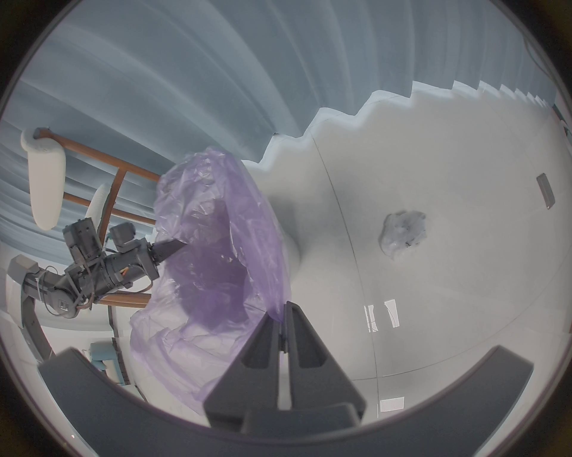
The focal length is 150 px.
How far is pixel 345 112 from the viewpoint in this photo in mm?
419

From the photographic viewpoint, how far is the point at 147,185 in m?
0.470

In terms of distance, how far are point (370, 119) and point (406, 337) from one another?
1.973 feet

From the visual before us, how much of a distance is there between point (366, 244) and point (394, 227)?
0.074m

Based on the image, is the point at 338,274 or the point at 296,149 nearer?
the point at 338,274

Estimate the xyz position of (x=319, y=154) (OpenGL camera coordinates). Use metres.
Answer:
(0.106, 0.230, -0.450)

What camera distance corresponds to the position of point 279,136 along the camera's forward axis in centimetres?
53.7

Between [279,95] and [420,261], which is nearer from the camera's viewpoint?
[420,261]

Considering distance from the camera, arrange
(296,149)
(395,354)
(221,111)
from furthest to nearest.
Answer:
1. (296,149)
2. (221,111)
3. (395,354)

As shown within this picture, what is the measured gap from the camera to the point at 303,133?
465 millimetres

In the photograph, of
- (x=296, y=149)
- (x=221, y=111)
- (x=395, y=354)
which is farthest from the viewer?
(x=296, y=149)

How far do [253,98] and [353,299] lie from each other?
60.3 centimetres

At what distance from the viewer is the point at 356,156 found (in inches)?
15.56

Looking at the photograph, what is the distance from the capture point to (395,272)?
28.2 cm

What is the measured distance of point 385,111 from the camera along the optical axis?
14.82 inches

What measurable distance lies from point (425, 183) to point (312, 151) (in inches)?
13.21

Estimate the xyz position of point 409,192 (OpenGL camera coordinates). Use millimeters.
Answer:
(295, 85, -303)

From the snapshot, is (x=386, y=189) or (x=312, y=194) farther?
(x=312, y=194)

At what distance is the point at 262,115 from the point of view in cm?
42.7

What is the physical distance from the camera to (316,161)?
451 mm

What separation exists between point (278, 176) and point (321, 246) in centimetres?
27.3

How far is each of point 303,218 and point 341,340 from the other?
0.327 metres

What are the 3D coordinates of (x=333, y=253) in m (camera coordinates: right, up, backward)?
(0.119, -0.061, -0.368)
